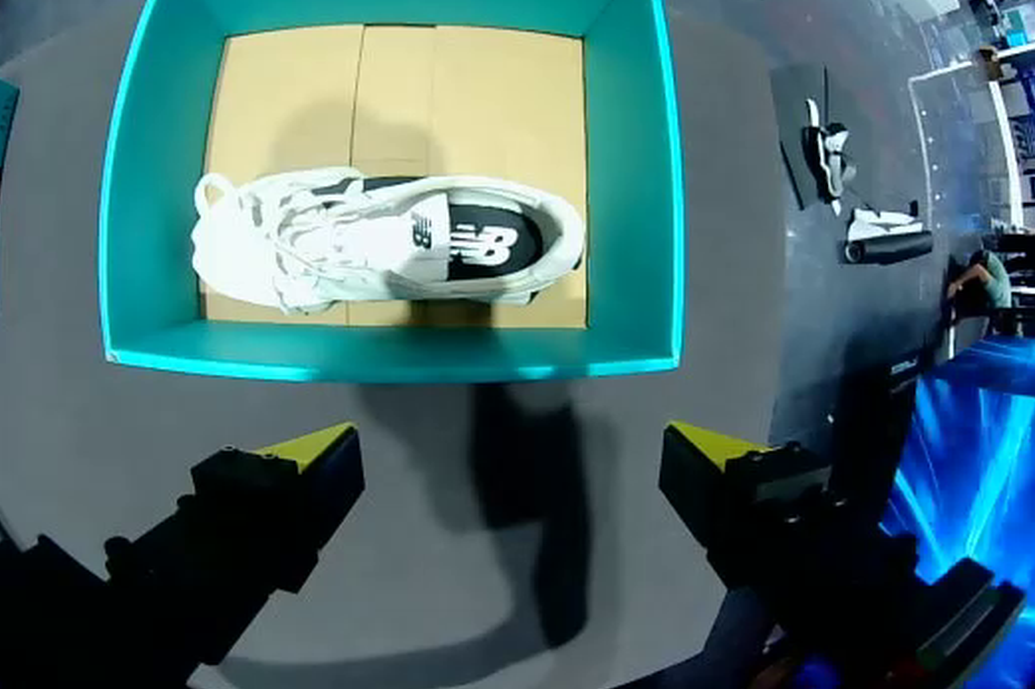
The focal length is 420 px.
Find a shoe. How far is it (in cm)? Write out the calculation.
Position in the image: (300, 241)
Endpoints: (388, 179), (388, 298)
Apparent size = 298 - 179 = 119 px
Actual size ≈ 7.3 cm
Depth = focal length * actual size / apparent size = 420 * 7.3 / 119 = 25.8 cm
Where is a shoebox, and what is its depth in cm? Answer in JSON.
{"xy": [394, 46], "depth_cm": 32.9}
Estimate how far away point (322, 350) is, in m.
0.241
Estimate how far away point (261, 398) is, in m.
0.321
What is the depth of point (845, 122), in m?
1.491
